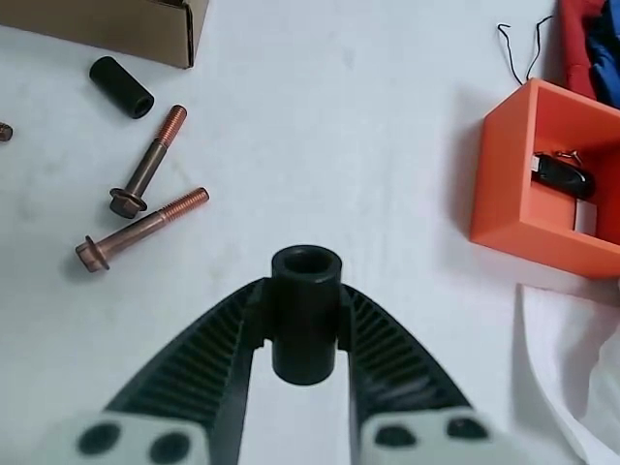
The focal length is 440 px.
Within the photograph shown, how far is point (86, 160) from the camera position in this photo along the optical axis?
0.814ft

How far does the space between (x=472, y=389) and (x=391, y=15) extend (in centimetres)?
26.7

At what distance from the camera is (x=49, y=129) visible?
24.8 centimetres

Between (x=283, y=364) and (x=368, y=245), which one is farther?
(x=368, y=245)

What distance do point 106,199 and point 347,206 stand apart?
0.141 meters

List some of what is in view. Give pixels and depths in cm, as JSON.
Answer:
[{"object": "black sleeve", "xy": [306, 320], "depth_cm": 12.9}]

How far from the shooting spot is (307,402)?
0.785 ft

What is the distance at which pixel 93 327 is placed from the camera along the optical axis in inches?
8.91

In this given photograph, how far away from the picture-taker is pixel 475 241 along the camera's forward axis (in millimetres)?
290

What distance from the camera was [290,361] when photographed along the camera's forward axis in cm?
13.8

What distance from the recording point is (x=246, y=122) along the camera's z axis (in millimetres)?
278

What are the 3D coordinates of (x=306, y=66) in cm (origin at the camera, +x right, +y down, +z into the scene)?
(-0.9, -11.4, 29.9)

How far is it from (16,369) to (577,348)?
32.7 cm

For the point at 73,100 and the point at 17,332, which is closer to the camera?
the point at 17,332

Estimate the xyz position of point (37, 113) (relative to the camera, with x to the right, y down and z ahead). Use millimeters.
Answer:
(-160, -67, 248)

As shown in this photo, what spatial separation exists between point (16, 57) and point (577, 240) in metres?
0.344

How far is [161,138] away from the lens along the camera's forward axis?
0.254 meters

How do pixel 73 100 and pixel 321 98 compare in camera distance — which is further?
pixel 321 98
